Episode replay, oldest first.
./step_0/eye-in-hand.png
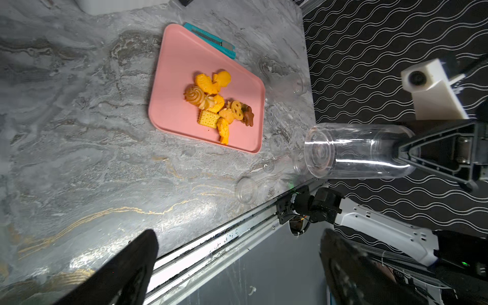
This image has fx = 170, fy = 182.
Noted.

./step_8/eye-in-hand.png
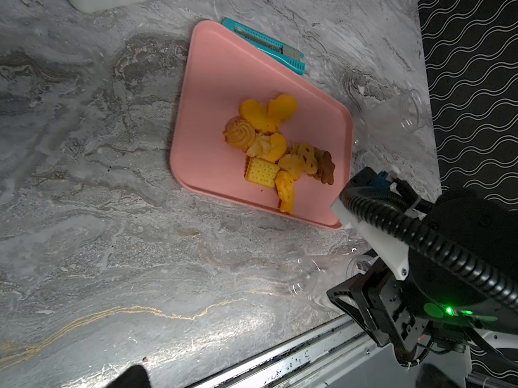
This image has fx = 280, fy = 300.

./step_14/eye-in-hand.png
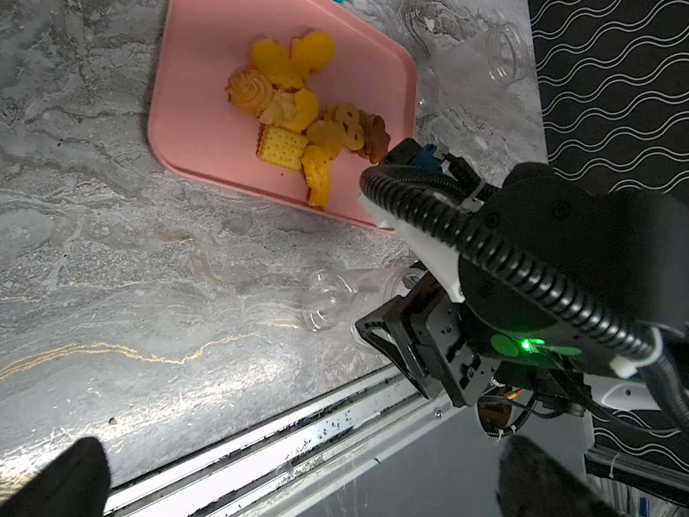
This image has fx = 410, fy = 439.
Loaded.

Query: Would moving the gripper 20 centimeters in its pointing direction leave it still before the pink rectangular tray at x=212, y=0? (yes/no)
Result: Yes
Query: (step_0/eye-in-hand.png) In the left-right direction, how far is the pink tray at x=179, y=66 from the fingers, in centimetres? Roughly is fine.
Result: 13 centimeters left
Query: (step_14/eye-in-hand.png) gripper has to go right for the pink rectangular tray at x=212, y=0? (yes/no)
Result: No
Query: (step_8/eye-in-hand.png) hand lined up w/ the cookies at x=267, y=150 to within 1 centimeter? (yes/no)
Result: No
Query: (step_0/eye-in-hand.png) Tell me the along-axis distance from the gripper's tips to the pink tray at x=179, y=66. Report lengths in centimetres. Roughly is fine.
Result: 33 centimeters
